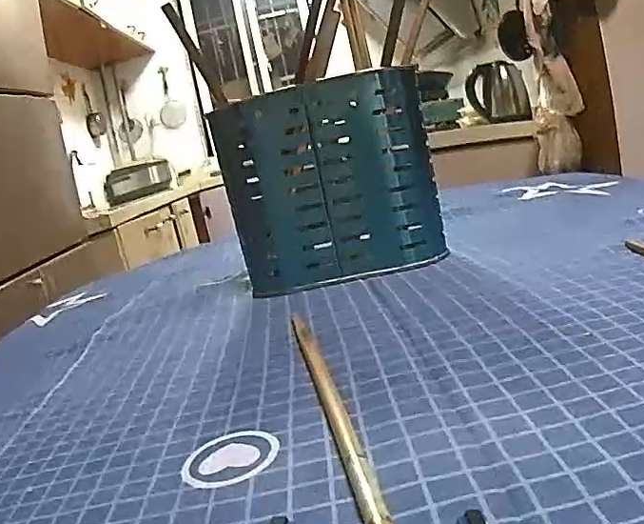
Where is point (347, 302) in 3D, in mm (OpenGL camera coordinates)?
(16, -25, -355)

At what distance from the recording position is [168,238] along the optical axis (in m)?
2.249

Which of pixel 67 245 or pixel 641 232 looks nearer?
pixel 641 232

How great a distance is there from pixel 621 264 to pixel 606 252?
33mm

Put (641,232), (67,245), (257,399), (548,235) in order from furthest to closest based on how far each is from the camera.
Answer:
(67,245) > (548,235) > (641,232) > (257,399)

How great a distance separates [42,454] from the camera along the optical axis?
0.239 m

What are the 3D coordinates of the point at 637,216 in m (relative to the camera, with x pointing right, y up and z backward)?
(0.258, 0.048, -0.435)

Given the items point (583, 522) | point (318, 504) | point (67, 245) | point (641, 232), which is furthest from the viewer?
point (67, 245)

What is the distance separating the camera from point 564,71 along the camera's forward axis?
142.8 centimetres

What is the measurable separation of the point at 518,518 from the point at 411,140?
0.306 metres

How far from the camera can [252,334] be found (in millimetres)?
337

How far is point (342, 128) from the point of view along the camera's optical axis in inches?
15.26

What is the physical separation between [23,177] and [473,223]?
0.884 metres

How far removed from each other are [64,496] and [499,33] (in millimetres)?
1573

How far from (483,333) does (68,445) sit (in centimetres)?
19.7

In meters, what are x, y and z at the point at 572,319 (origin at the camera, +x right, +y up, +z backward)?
(0.113, -0.023, -0.247)

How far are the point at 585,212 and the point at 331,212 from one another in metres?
0.237

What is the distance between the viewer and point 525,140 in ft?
5.424

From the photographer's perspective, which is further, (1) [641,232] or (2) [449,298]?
(1) [641,232]

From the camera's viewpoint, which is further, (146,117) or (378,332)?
(146,117)

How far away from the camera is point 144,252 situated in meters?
1.889

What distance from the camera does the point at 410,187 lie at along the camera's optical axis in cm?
39.8

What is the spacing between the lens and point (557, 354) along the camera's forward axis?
8.41 inches
